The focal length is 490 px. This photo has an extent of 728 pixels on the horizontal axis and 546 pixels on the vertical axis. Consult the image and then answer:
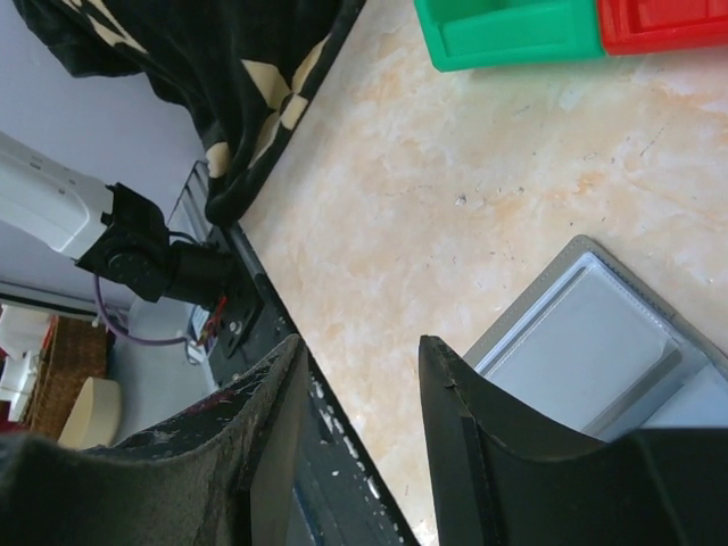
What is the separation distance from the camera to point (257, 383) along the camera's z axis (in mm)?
104

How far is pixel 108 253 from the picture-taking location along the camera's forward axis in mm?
455

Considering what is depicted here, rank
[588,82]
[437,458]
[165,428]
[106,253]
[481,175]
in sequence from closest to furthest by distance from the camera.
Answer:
[165,428] → [437,458] → [588,82] → [481,175] → [106,253]

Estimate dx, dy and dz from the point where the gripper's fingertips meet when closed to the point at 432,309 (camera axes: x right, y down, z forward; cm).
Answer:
(4.3, 0.2, 15.7)

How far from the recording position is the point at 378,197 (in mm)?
383

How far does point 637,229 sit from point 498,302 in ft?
0.260

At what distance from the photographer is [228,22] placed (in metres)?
0.479

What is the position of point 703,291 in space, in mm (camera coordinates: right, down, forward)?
(137, 8, 192)

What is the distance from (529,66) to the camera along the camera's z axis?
0.976 feet

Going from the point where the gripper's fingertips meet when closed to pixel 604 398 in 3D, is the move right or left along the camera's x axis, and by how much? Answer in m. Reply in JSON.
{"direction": "right", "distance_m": 0.099}

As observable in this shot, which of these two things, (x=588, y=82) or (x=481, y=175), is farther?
(x=481, y=175)

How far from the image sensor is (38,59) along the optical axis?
2.104 feet

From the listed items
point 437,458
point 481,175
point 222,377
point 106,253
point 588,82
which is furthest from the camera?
point 222,377

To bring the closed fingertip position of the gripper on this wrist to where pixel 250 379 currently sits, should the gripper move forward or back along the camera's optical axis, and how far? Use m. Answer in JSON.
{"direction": "back", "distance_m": 0.042}

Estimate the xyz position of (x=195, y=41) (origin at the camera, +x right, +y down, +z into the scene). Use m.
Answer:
(-0.165, -0.226, 0.484)

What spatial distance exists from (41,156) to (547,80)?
0.406m

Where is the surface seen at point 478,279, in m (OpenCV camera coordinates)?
(0.067, 0.004, 0.285)

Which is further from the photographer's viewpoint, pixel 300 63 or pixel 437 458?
pixel 300 63

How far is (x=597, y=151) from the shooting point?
246 millimetres

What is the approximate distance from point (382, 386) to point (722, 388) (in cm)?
19.8

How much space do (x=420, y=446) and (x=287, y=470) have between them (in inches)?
7.58

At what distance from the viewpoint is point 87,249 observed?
1.458 ft

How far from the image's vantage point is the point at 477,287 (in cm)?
28.4

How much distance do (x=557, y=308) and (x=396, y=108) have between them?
23.5cm

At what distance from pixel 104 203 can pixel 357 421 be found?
0.304 m

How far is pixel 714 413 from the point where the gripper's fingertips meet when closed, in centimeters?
12.3

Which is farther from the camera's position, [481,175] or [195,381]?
[195,381]
